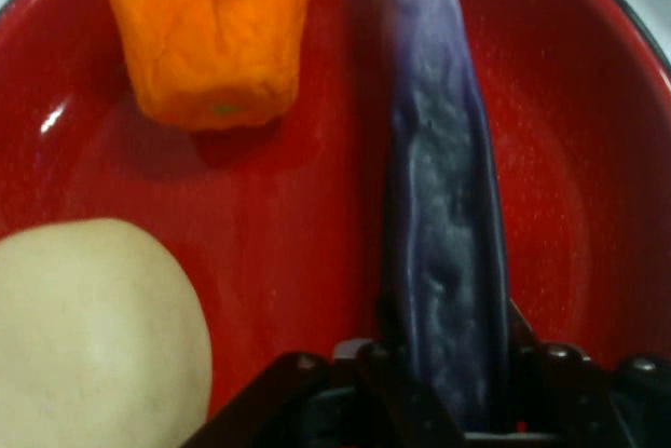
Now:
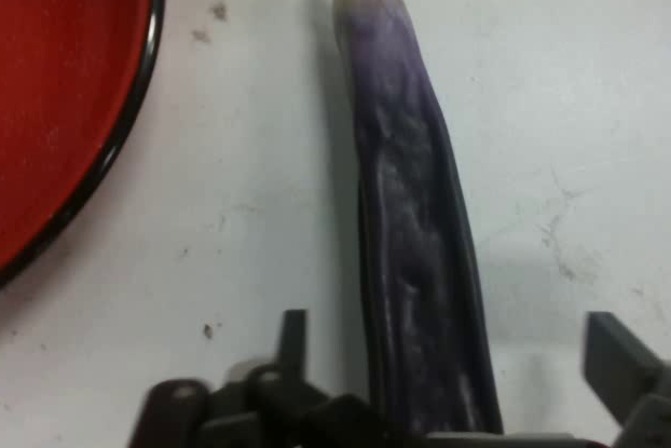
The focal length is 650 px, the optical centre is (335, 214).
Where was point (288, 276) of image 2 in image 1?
out of view
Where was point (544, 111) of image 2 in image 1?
out of view
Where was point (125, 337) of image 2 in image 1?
out of view
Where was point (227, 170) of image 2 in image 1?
out of view
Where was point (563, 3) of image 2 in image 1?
out of view
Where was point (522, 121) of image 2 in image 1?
out of view
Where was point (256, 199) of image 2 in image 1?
out of view
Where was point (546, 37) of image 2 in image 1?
out of view
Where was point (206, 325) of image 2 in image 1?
out of view
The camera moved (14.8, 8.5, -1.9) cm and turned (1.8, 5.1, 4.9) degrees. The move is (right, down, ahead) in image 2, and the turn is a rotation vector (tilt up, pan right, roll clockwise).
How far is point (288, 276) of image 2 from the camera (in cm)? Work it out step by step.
Match in image 1: out of view, so can't triangulate
Depth by eye ≈ 22.9 cm
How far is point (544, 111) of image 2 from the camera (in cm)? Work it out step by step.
Match in image 1: out of view, so can't triangulate
Depth by eye ≈ 23.6 cm
